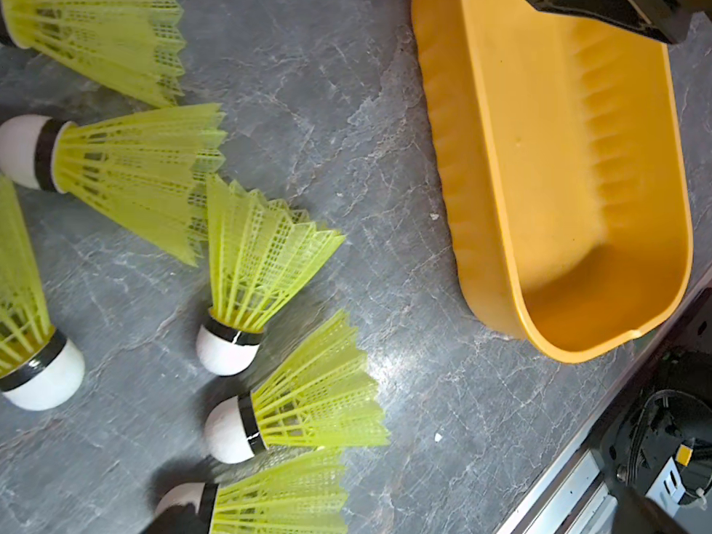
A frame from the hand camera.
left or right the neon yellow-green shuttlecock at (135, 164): left
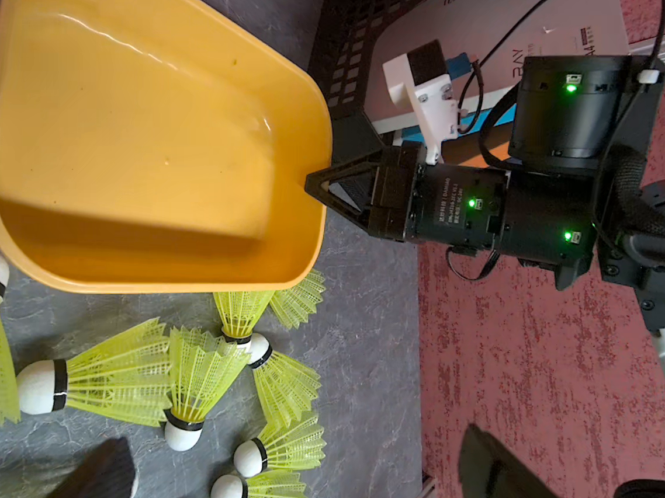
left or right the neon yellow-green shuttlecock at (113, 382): left
